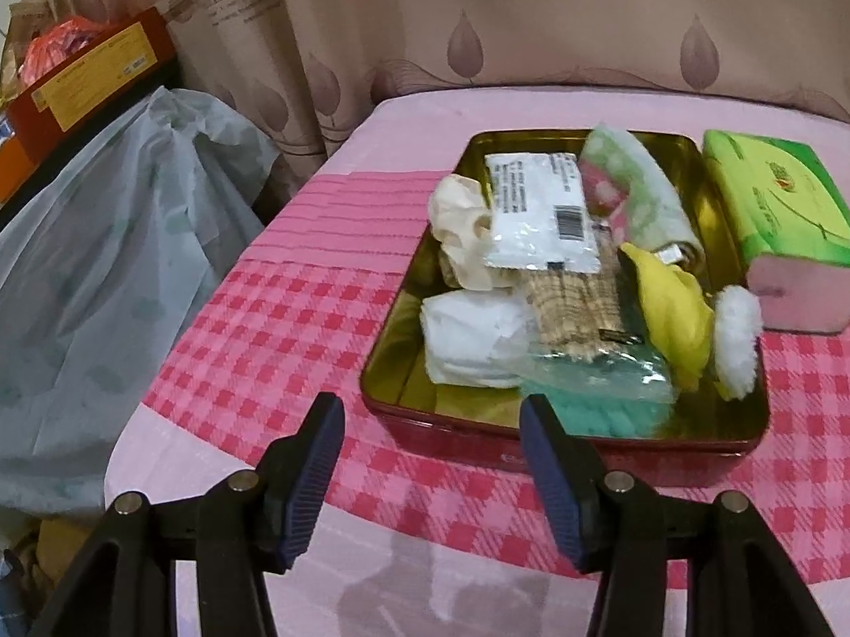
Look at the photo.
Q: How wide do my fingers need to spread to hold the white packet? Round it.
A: 5 cm
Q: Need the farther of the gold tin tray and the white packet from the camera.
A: The white packet
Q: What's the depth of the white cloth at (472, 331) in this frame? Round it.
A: 20 cm
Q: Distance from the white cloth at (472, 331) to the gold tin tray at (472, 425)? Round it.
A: 6 cm
